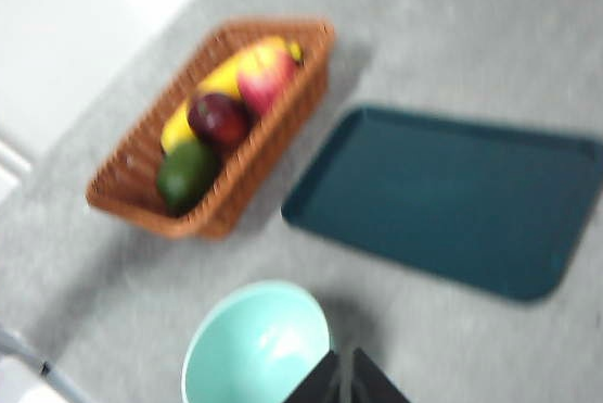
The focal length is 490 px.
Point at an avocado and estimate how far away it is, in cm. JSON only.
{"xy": [188, 173], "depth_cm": 49.4}
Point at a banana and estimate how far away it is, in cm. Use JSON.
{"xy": [221, 80], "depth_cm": 56.0}
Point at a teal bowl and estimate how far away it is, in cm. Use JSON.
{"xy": [262, 337], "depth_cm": 40.7}
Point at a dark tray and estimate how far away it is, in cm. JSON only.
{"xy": [479, 205], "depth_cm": 40.8}
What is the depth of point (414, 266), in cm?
40.1
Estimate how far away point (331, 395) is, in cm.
9.7
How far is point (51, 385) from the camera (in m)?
0.492
